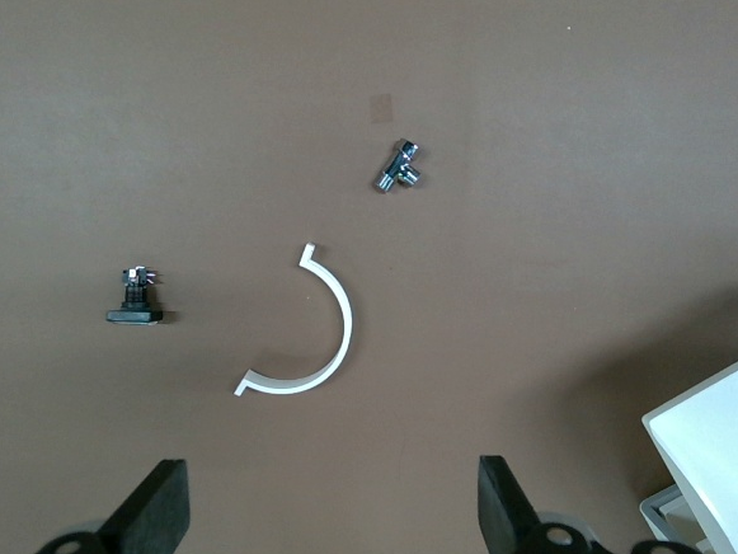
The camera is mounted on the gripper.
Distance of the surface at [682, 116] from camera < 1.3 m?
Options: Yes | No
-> Yes
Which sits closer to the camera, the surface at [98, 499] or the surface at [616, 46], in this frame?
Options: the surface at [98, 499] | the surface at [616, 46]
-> the surface at [616, 46]
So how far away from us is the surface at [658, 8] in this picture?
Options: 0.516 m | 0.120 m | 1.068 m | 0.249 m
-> 0.516 m
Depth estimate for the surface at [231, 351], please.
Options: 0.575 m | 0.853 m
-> 0.575 m
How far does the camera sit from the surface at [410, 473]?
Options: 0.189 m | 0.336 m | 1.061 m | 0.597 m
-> 0.597 m
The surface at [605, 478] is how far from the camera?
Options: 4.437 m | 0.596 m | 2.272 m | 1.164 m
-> 0.596 m
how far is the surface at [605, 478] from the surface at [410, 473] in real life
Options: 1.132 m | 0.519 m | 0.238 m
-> 0.238 m
